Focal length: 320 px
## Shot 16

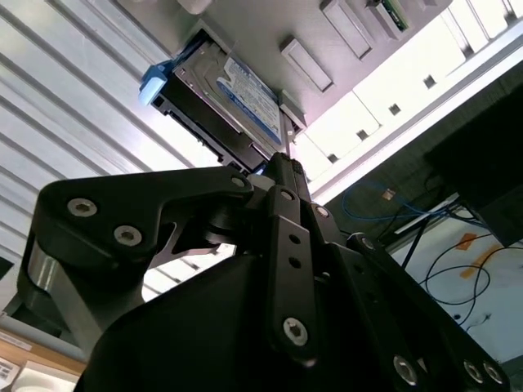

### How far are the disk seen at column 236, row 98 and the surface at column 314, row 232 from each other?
12.5 centimetres.

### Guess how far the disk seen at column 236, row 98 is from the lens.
20.6 centimetres.

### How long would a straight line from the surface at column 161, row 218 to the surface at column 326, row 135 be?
27.8 centimetres.

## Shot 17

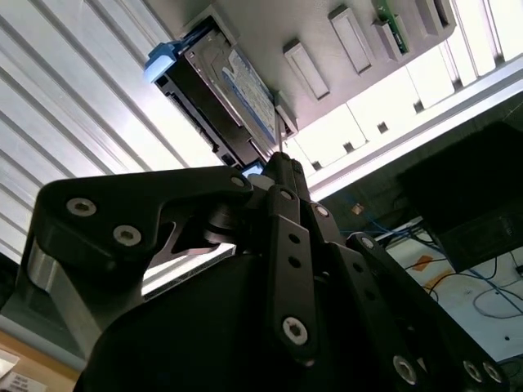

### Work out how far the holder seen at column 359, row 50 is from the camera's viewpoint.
28.1 centimetres.

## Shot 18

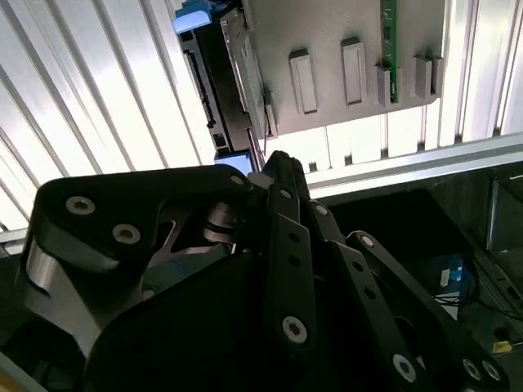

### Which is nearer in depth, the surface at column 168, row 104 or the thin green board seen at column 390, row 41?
The thin green board seen at column 390, row 41.

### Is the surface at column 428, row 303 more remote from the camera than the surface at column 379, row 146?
No.

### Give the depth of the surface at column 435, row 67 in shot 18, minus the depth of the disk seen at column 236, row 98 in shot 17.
8.8 centimetres.

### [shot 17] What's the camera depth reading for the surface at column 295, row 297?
7.3 centimetres.

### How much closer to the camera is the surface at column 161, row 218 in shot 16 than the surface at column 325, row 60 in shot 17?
20.0 centimetres.

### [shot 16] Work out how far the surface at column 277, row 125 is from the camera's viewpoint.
24.0 centimetres.

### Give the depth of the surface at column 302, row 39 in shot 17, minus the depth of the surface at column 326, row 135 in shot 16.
-6.0 centimetres.

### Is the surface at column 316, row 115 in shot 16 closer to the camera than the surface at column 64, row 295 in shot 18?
No.

